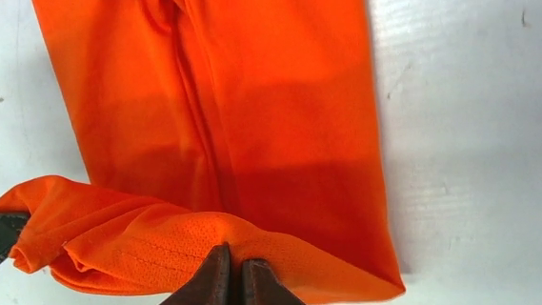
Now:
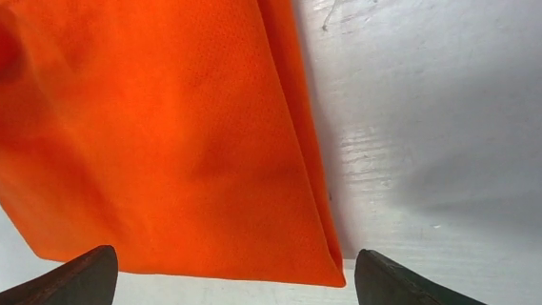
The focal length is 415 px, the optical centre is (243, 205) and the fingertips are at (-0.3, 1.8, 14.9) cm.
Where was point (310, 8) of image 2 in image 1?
[382, 82]
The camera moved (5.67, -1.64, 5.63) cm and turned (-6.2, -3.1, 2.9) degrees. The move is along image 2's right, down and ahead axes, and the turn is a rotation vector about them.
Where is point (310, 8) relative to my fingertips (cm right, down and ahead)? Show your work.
Match in image 1: (382, 82)
Lens distortion: small
Without the rotation = (382, 82) rotated by (6.2, 3.1, -2.9) degrees = (406, 20)
Shift in x = 406 - 310 = 96 px
Pixels from centre = 406 - 243 = 163 px
Depth = (focal length * move right - pixels from centre * move ahead) / shift = (415 * 5.67 - 163 * 5.63) / 96 = (2353.05 - 917.69) / 96 = 1435.36 / 96 = 15.0 cm
Right of the camera = (x - centre x) * depth / focal length = (310 - 243) * 15.0 / 415 = 2.4 cm
Down from the camera = (y - centre y) * depth / focal length = (8 - 205) * 15.0 / 415 = -7.1 cm
From the fingertips = (right, down, depth) - fingertips = (2.4, -7.1, 15.0) - (-0.3, 1.8, 14.9) = (2.7, -8.9, 0.1) cm
Between the fingers? no
